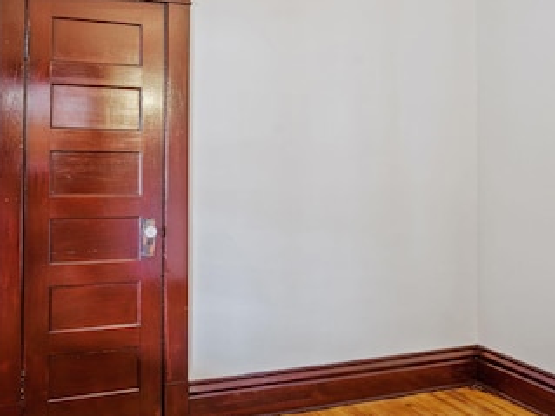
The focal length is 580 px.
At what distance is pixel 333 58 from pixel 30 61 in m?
1.61

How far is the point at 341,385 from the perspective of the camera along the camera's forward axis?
11.0ft

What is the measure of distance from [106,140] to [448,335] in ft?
7.69

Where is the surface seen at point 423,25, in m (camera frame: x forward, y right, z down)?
(3.48, 0.89, -1.12)

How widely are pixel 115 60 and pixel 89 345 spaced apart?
142cm

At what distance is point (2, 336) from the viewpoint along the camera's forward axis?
2.71 metres

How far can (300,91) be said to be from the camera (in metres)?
3.20

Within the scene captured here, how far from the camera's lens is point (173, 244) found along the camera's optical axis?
2.98m

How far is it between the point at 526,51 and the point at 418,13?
66 centimetres

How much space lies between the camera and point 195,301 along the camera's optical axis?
306cm

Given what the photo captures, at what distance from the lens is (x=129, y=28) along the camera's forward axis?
2.85 metres

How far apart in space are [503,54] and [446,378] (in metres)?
1.98

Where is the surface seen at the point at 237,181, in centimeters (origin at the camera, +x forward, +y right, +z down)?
(311, -22, -14)

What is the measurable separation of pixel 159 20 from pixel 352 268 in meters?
1.75

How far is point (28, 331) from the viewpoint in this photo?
276 centimetres

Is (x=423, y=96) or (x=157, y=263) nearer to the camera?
(x=157, y=263)

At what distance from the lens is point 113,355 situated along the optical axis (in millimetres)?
2923

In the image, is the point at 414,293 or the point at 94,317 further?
the point at 414,293

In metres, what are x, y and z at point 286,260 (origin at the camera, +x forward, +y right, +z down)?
(3.23, 0.05, 0.28)

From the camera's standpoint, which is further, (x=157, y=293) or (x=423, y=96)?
(x=423, y=96)

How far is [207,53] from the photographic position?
300 centimetres
